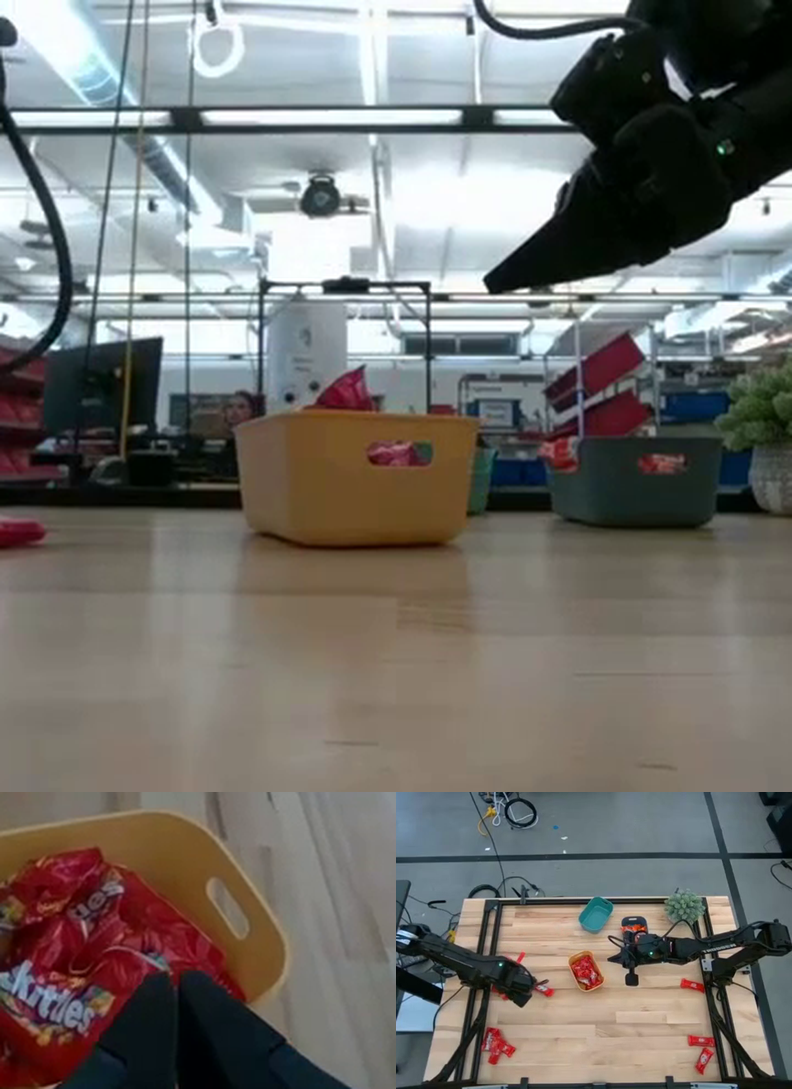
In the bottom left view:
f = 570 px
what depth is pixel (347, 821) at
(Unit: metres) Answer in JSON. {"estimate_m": 0.406}
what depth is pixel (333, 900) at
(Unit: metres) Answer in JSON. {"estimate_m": 0.355}
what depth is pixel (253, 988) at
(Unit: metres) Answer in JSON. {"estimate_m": 0.255}
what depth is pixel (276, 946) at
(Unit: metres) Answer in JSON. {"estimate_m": 0.245}
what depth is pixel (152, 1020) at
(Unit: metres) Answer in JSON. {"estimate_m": 0.084}
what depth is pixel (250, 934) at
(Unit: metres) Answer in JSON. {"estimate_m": 0.258}
